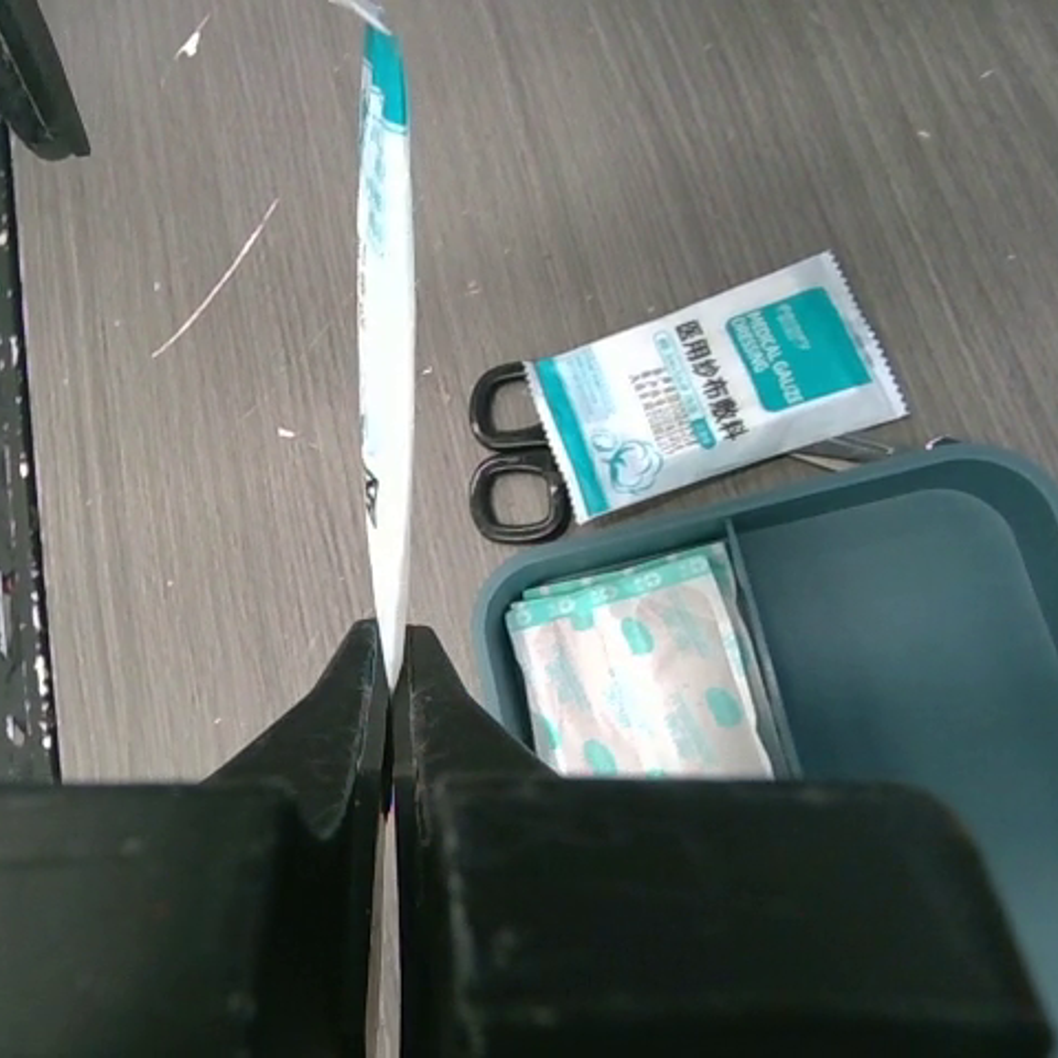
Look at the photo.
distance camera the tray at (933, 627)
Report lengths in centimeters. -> about 24 centimeters
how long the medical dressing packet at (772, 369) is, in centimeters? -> about 10 centimeters
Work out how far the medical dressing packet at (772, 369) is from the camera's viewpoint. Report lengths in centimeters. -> about 26 centimeters
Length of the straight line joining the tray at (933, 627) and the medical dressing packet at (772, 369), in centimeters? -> about 9 centimeters
